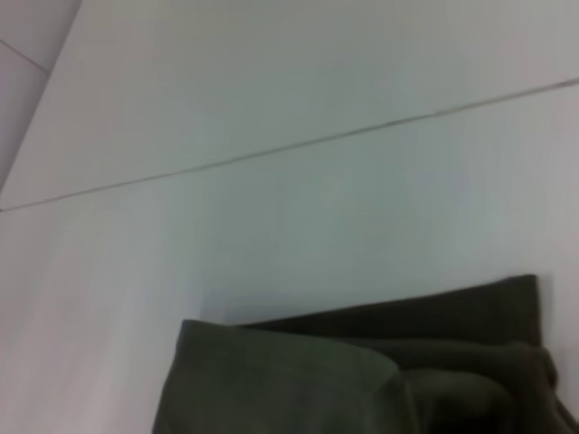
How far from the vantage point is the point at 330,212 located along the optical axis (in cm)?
37.7

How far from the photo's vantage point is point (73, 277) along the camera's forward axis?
0.54 m

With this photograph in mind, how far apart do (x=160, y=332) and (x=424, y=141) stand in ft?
0.80

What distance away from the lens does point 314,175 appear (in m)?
0.40

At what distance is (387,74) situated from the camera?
0.40 meters

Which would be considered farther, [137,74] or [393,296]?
[137,74]

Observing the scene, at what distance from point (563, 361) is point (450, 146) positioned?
0.14m

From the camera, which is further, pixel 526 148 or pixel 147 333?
pixel 147 333

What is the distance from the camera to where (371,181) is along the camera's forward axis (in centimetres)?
36.8

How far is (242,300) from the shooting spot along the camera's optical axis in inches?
15.39

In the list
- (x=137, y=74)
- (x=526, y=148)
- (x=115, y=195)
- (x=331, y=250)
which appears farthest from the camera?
(x=137, y=74)

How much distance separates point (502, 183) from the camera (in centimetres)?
31.1

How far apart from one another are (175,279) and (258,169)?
0.368ft

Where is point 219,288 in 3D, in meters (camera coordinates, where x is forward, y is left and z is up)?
(0.410, 0.057, -0.052)

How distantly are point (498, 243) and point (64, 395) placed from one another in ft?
1.23

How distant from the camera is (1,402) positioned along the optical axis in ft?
1.73

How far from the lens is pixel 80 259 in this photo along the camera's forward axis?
21.67 inches

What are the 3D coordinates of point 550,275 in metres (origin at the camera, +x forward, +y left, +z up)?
(0.275, -0.127, -0.028)

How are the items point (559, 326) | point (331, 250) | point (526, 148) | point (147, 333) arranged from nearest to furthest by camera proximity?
point (559, 326) < point (526, 148) < point (331, 250) < point (147, 333)

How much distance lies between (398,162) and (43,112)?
0.61 m

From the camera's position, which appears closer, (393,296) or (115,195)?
(393,296)

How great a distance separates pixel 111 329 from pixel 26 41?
553mm

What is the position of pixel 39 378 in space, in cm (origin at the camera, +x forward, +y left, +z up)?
(50.4, 23.3, -14.5)
